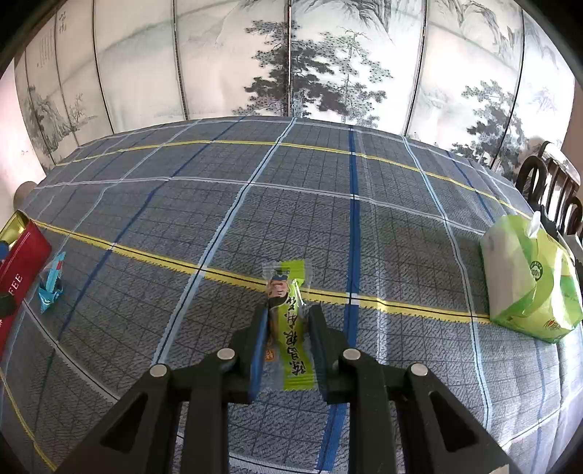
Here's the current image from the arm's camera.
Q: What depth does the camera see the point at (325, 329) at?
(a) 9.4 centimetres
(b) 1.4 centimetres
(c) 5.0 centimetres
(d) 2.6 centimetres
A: (a)
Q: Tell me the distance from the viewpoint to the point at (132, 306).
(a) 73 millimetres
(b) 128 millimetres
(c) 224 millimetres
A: (b)
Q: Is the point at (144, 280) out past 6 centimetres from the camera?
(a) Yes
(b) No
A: (a)
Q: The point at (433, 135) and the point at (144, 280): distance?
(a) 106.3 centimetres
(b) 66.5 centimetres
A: (a)
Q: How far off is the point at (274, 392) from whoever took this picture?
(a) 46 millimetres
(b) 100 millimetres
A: (b)
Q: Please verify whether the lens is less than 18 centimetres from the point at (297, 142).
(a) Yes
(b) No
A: (b)
